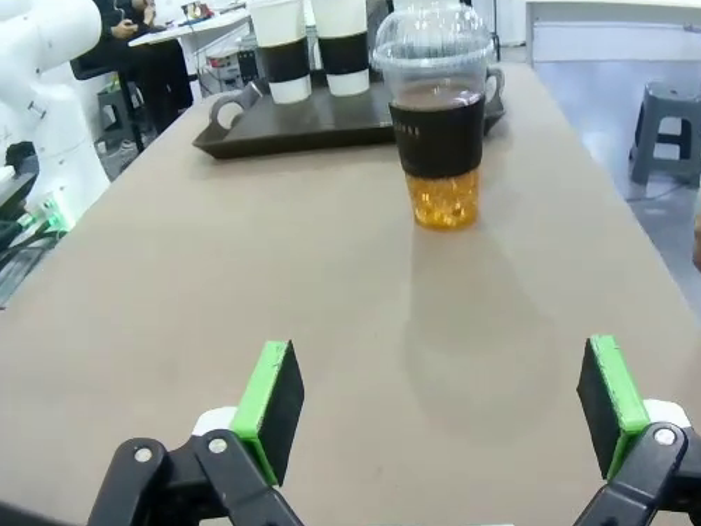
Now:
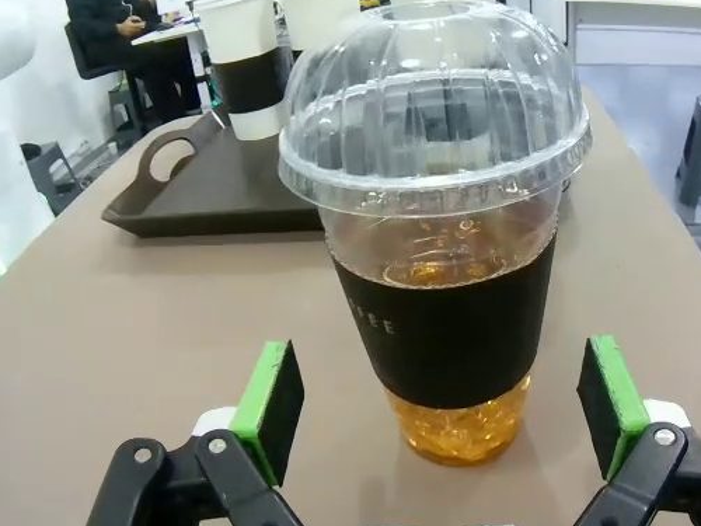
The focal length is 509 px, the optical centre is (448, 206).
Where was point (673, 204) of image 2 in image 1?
[620, 179]
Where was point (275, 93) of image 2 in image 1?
[305, 69]
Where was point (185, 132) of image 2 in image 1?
[235, 97]
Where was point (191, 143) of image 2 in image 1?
[240, 105]
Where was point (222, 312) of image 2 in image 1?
[296, 186]
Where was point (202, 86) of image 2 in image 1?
[194, 84]
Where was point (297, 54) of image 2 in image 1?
[324, 40]
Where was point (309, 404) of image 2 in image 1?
[360, 216]
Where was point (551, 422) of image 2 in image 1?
[493, 213]
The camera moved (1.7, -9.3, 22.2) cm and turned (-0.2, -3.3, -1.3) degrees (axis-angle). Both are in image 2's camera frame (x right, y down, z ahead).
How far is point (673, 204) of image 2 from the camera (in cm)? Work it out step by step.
Same point in image 1: (620, 179)
Lens distortion: too large to triangulate
Estimated depth ~ 199.8 cm
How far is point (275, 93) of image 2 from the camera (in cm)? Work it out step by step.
Same point in image 1: (305, 69)
Lens distortion: too large to triangulate
Estimated depth ~ 52.1 cm
